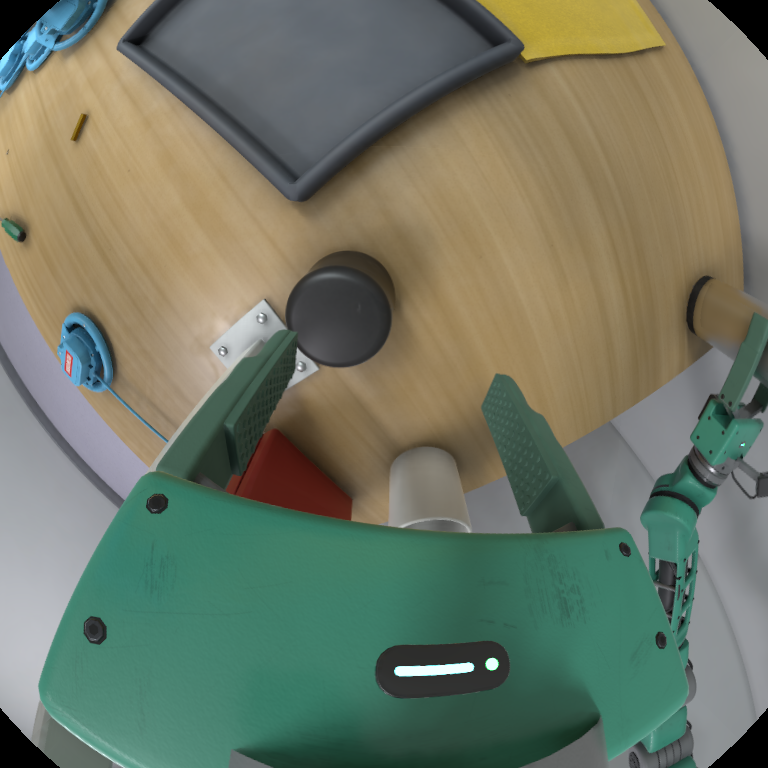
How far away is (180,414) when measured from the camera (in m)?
0.305

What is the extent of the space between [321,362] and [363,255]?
0.087m

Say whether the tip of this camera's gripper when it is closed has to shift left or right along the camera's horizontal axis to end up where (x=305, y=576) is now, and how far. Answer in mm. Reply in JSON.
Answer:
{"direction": "left", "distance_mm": 17}

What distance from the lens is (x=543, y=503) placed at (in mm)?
89

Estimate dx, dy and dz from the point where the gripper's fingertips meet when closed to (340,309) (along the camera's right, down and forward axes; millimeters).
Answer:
(-32, -38, 30)

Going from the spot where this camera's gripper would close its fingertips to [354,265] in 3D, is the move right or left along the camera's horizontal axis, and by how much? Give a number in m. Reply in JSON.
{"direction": "left", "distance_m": 0.024}

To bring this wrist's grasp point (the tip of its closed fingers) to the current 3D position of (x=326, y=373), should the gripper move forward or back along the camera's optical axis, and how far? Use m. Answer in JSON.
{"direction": "forward", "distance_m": 0.128}

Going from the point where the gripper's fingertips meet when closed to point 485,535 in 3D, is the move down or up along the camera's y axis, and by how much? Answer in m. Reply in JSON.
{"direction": "down", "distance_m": 0.034}

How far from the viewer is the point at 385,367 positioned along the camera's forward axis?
0.270 metres

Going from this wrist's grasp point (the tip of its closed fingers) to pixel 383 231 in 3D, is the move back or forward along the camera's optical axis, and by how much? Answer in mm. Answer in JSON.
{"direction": "forward", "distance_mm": 64}

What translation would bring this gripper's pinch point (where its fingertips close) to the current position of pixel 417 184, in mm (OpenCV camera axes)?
(19, -141, 44)

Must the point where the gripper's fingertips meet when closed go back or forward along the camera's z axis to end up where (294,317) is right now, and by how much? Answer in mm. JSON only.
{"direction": "forward", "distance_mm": 32}

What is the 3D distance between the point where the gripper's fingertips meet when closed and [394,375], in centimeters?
12.9

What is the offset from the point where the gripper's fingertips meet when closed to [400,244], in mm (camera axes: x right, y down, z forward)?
(7, -100, 69)

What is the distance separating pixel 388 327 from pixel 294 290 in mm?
62

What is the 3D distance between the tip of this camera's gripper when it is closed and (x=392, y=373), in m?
0.127

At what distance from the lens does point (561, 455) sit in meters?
0.093

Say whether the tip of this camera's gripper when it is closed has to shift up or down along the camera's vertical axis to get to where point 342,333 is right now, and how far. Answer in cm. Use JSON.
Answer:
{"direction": "up", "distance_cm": 2.5}

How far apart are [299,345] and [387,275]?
0.280 feet

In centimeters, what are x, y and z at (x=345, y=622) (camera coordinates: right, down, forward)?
(-0.5, 3.2, 3.1)
